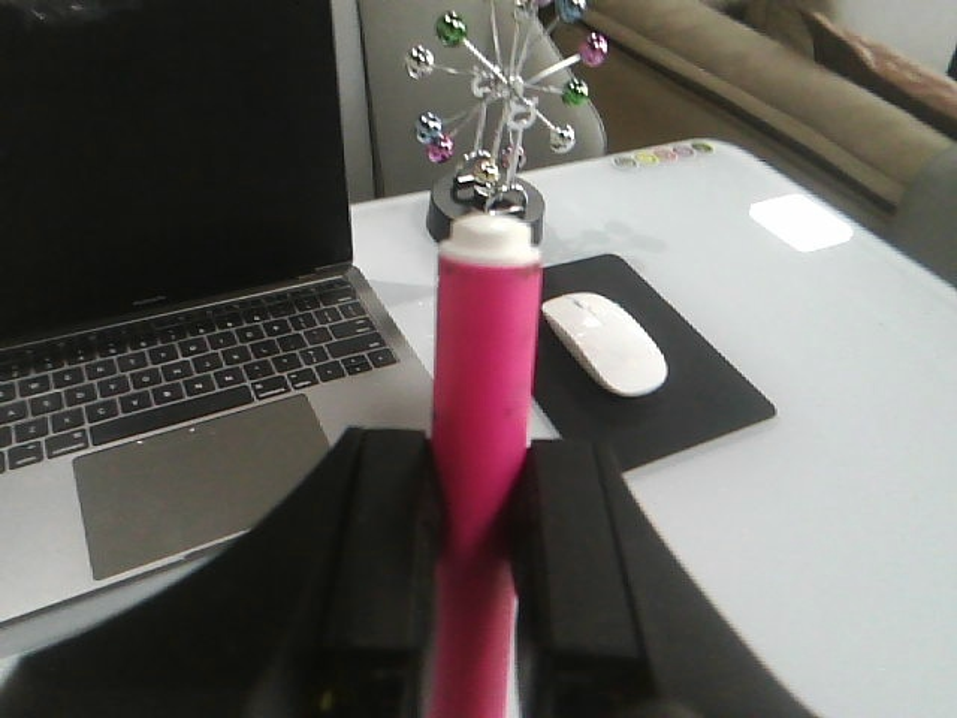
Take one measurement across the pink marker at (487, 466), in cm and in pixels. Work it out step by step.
Actual size ≈ 1.2 cm
Edges: (435, 465), (519, 468)
Size in the image = √((519 − 435)² + (468 − 465)²) = 84 px
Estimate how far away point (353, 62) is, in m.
0.757
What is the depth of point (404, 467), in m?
0.105
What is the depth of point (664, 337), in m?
0.581
